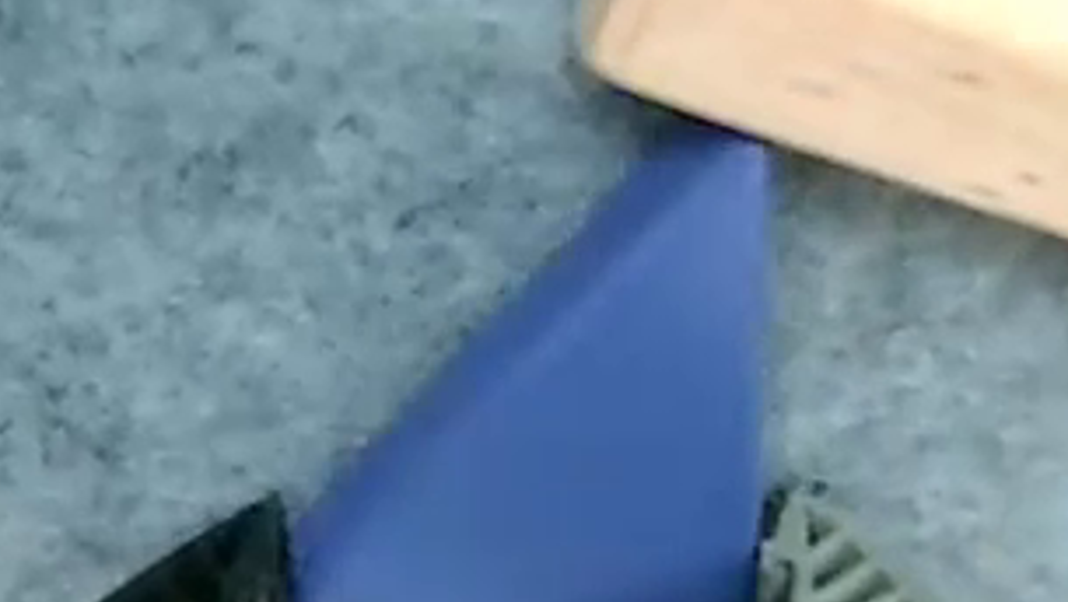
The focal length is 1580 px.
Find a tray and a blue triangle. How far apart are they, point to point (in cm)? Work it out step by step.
Tray: at (961, 145), depth ≈ 9.2 cm
Blue triangle: at (572, 498), depth ≈ 11.0 cm
Offset in the image plane ≈ 3.0 cm
Depth offset = 11.0 - 9.2 = 1.8 cm
Total distance = sqrt(offset in the image plane^2 + depth offset^2) = sqrt(3.0^2 + 1.8^2) = 3.5 cm
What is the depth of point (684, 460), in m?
0.11
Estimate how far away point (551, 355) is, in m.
0.10
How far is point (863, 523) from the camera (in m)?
0.12
